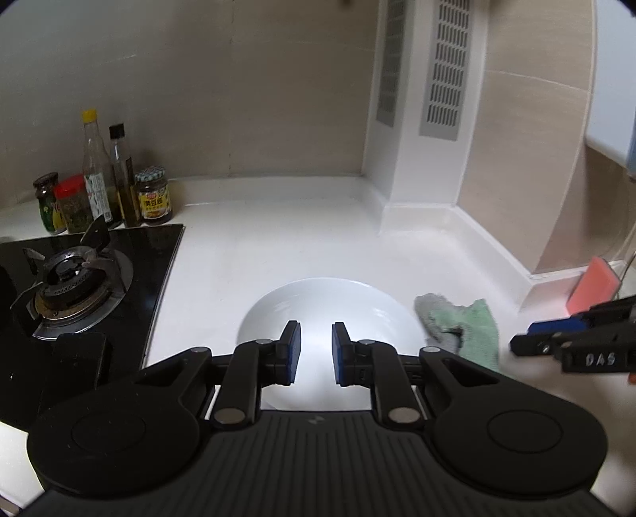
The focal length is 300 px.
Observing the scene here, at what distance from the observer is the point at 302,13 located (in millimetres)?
390

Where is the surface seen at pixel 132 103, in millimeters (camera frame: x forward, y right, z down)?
(423, -361, -304)

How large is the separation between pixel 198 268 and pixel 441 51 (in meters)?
0.502

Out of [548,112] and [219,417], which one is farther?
[548,112]

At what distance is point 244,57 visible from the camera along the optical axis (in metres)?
0.425

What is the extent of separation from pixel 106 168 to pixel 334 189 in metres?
0.459

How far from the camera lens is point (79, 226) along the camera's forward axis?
0.442 meters

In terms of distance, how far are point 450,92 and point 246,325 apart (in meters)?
0.451

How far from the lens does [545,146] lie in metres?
0.300

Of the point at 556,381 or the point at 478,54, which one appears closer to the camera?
the point at 556,381

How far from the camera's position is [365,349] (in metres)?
0.104

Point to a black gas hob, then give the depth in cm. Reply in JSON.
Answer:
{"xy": [75, 274], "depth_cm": 29.2}

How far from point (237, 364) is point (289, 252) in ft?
1.264

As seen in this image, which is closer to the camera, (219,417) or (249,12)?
(219,417)

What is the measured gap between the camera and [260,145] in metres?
0.538

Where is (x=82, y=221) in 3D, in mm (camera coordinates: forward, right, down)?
(444, -468, -85)

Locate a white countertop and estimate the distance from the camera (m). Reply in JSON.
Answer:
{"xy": [278, 247], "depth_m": 0.478}

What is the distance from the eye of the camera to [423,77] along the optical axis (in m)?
0.379

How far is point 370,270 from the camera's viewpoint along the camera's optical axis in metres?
0.445

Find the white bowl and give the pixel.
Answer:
[329,313]
